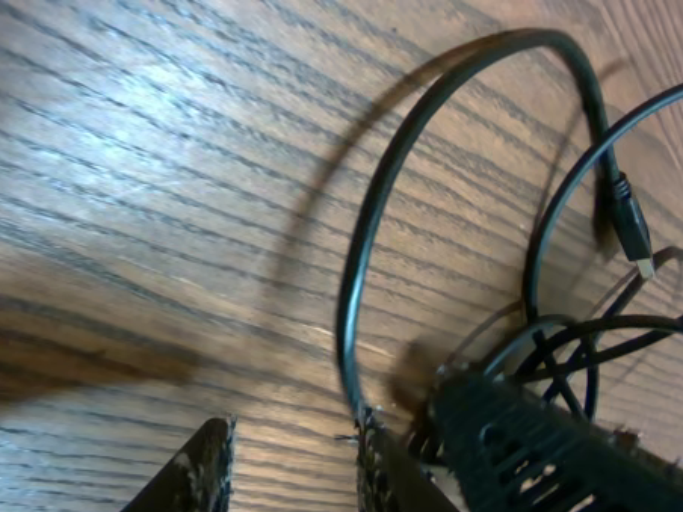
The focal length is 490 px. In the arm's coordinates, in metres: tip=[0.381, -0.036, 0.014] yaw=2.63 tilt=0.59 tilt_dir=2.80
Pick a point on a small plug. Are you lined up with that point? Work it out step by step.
Small plug: pixel (629, 225)
Where the gripper would land: (236, 384)
Offset right in the picture ≈ 0.162 m
Offset up in the picture ≈ 0.018 m
Picture right, in the arm's axes = (cos(yaw), sin(yaw)) = (cos(2.63), sin(2.63)) = (-0.872, 0.490)
Picture up, in the arm's axes = (-sin(yaw), cos(yaw)) = (-0.490, -0.872)
Move = offset right × picture right + offset up × picture up = 0.162 × (-0.872, 0.490) + 0.018 × (-0.490, -0.872) = (-0.150, 0.064) m
Goal = tip + move = (0.381, -0.036) + (-0.150, 0.064) = (0.231, 0.028) m
Length of the move = √((-0.150)² + 0.064²) = 0.163 m
Lined up (within 0.02 m)? 0.163 ≥ 0.02, so no
